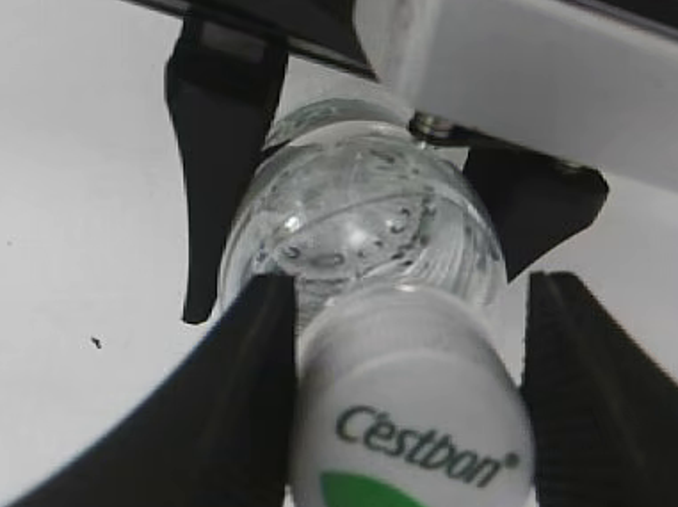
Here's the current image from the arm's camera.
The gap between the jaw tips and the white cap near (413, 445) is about 1.8cm.
